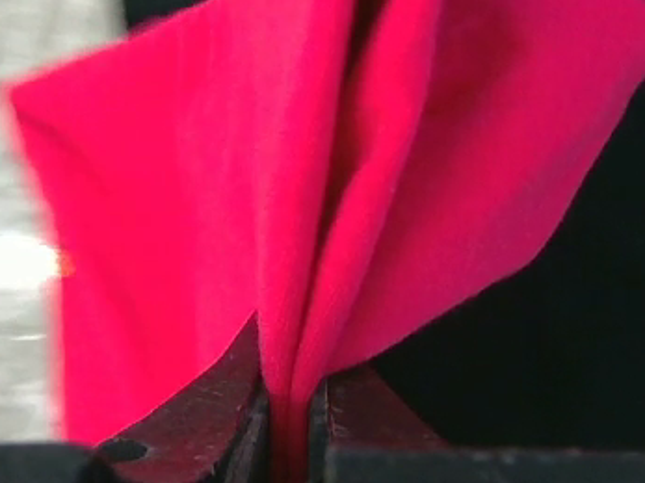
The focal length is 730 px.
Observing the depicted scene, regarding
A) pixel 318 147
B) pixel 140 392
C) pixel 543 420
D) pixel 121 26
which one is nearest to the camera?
pixel 318 147

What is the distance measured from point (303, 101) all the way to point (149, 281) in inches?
5.72

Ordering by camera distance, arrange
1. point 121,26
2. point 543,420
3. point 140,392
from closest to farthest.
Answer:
point 140,392 < point 543,420 < point 121,26

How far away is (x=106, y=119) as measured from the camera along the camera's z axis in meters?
0.230

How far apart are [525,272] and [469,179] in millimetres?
151

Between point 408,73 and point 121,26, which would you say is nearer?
point 408,73

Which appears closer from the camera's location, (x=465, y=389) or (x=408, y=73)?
(x=408, y=73)

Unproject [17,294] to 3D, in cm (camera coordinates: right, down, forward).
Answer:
(-12.5, 2.2, 29.9)

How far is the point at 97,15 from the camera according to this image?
0.979 feet

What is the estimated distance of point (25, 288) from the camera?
0.982 ft

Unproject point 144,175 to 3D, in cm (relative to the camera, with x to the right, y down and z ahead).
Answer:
(-5.6, -2.1, 22.9)

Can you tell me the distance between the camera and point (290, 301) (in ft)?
0.331

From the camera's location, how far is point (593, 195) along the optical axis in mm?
257

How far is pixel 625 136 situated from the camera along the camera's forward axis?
0.847 feet

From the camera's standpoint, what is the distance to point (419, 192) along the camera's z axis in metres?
0.113

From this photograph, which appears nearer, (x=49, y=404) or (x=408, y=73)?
(x=408, y=73)

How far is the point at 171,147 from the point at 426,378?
12.1cm

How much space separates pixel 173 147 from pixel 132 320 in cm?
5.7

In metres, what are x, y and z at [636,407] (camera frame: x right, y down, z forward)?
(0.112, 0.059, 0.260)

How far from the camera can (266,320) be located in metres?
0.102

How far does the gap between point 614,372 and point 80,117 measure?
202 mm

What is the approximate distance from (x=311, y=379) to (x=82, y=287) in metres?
0.160

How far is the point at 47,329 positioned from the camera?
0.980ft
